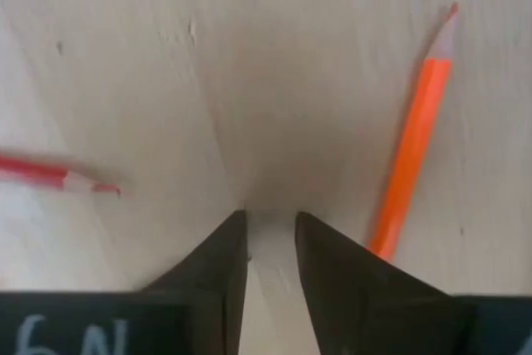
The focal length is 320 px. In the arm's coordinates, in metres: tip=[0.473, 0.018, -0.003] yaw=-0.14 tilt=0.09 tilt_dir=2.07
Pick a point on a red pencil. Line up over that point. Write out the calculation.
Red pencil: at (15, 166)
Spot straight below the gripper: (274, 233)
Offset right in the picture ≈ -0.083 m
Offset up in the picture ≈ 0.024 m
Picture right, in the arm's axes = (cos(yaw), sin(yaw)) = (cos(-0.14), sin(-0.14)) = (0.990, -0.140)
Picture up, in the arm's axes = (-sin(yaw), cos(yaw)) = (0.140, 0.990)
Move = offset right · picture right + offset up · picture up = -0.083 · (0.990, -0.140) + 0.024 · (0.140, 0.990) = (-0.079, 0.035) m
Goal = tip + move = (0.473, 0.018) + (-0.079, 0.035) = (0.394, 0.053) m
Distance to move = √((-0.079)² + 0.035²) = 0.086 m
Lined up before moving (within 0.02 m)? 0.086 ≥ 0.02, so no
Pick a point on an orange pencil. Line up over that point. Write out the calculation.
Orange pencil: at (411, 150)
Spot straight below the gripper: (274, 233)
Offset right in the picture ≈ 0.041 m
Offset up in the picture ≈ 0.030 m
Picture right, in the arm's axes = (cos(yaw), sin(yaw)) = (cos(-0.14), sin(-0.14)) = (0.990, -0.140)
Picture up, in the arm's axes = (-sin(yaw), cos(yaw)) = (0.140, 0.990)
Move = offset right · picture right + offset up · picture up = 0.041 · (0.990, -0.140) + 0.030 · (0.140, 0.990) = (0.045, 0.024) m
Goal = tip + move = (0.473, 0.018) + (0.045, 0.024) = (0.518, 0.042) m
Distance to move = √(0.045² + 0.024²) = 0.051 m
Lined up before moving (within 0.02 m)? 0.051 ≥ 0.02, so no
